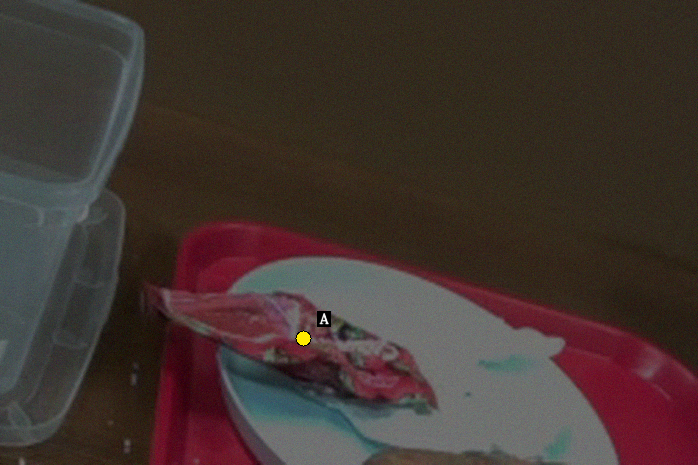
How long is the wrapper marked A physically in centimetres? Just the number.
11.1

